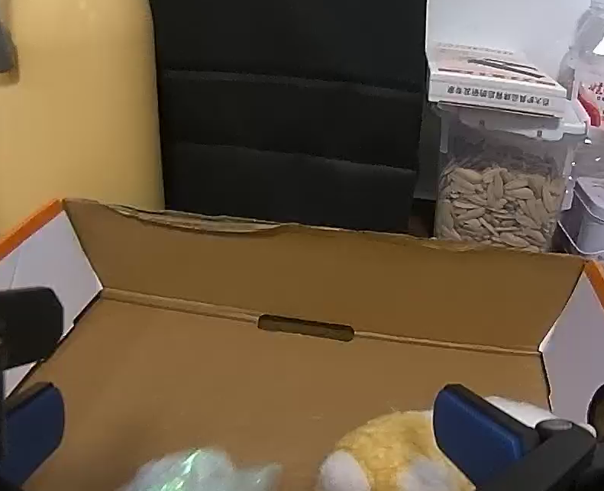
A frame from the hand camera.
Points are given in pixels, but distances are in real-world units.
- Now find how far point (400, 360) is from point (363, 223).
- 16.1cm.
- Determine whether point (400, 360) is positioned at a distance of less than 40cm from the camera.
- Yes.
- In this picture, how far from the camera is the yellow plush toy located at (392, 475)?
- 17.8cm.
